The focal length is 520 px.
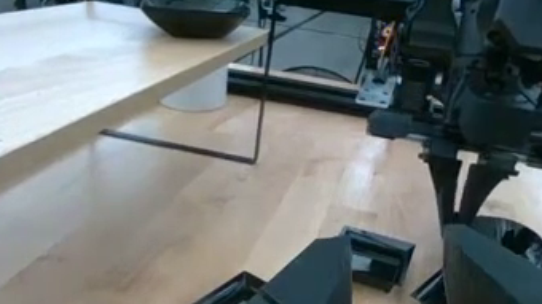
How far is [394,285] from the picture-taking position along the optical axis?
1.273ft

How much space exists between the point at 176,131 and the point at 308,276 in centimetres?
58.8

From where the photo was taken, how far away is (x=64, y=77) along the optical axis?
0.32 meters

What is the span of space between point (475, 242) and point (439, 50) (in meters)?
0.62

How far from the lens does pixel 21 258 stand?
0.41 metres

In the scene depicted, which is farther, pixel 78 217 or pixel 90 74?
pixel 78 217

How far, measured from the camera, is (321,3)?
3.609 feet

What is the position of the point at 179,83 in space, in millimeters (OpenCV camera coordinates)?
(-60, -46, 358)

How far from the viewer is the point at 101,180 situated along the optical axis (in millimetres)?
530

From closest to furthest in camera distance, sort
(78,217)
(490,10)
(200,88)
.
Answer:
(490,10) → (78,217) → (200,88)

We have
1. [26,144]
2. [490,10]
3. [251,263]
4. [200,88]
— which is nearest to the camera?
[26,144]

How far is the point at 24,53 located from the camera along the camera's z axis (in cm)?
36.6

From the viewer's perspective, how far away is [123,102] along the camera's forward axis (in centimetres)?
30.0

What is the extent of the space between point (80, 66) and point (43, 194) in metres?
0.20

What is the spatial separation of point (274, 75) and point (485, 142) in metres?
0.53

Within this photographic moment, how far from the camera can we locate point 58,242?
16.92 inches

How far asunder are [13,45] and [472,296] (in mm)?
376

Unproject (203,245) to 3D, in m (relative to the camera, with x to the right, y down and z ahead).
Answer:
(-0.054, 0.077, 0.434)

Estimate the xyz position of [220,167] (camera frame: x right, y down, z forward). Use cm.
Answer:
(-5.2, 1.7, 57.1)

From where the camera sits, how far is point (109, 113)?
0.29m

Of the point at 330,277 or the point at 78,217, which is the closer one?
the point at 330,277

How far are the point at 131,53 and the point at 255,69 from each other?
0.47 meters

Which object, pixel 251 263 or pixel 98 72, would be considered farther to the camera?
pixel 251 263
